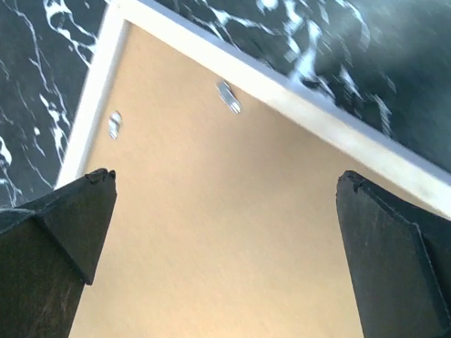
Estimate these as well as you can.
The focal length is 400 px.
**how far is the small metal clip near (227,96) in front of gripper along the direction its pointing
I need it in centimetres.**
Something like 10.5 cm.

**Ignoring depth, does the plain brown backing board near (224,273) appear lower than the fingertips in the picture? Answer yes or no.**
Yes.

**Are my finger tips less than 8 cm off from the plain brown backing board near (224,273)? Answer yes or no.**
no

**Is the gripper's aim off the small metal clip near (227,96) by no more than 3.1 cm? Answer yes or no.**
no

